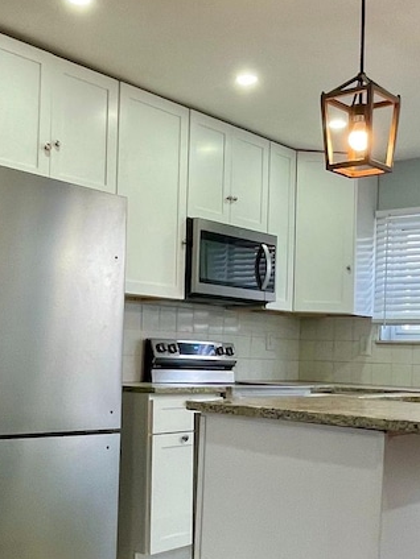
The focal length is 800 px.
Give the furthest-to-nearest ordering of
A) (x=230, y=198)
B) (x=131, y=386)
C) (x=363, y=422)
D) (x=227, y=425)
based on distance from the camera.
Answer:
(x=230, y=198) → (x=131, y=386) → (x=227, y=425) → (x=363, y=422)

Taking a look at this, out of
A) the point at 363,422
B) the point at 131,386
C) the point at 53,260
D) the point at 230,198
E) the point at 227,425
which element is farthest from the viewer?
the point at 230,198

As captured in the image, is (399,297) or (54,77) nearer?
(54,77)

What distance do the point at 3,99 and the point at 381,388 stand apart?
9.42ft

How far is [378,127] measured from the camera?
2.21 metres

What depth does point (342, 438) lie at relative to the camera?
2.07m

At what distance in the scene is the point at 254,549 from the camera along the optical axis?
2.21 m

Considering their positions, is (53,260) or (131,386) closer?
(53,260)

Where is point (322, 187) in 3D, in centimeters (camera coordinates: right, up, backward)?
(72, 58, -515)

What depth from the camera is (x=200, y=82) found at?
4.00 meters

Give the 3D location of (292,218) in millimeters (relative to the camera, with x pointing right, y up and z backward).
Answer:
(521, 381, -5074)

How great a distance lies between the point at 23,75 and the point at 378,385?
2978mm

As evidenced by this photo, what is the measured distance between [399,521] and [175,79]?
257 cm

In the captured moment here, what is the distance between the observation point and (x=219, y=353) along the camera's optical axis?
4.67m

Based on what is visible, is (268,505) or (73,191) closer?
(268,505)

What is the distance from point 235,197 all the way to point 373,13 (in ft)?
5.37

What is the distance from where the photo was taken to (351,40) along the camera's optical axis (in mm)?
3467

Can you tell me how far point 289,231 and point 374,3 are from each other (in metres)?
2.09

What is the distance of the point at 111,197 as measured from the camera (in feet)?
11.0

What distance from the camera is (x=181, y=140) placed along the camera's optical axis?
430cm

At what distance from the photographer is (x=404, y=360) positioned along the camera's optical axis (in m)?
5.11

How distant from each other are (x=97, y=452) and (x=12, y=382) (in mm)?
508

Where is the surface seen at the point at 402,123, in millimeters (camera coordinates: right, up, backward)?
(1083, 875, -4570)
